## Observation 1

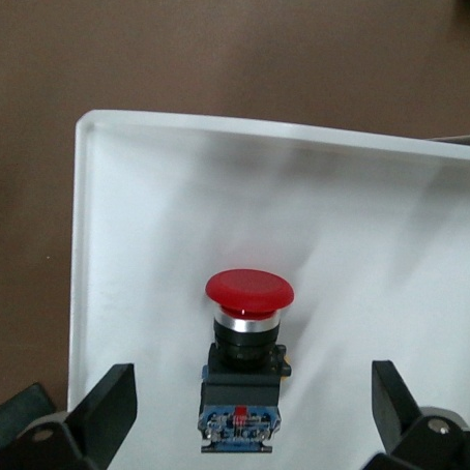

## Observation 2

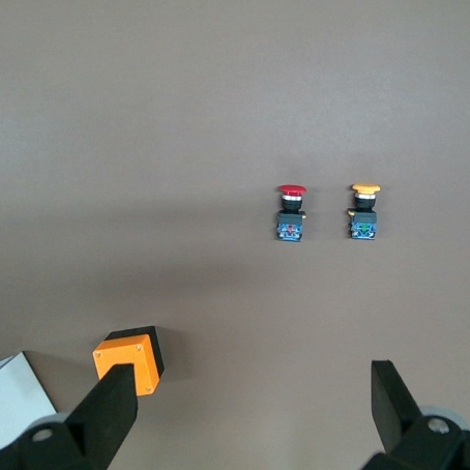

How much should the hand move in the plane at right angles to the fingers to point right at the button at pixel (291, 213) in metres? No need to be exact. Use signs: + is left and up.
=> (-0.03, 0.03)
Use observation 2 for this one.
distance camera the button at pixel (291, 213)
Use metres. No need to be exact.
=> 0.57
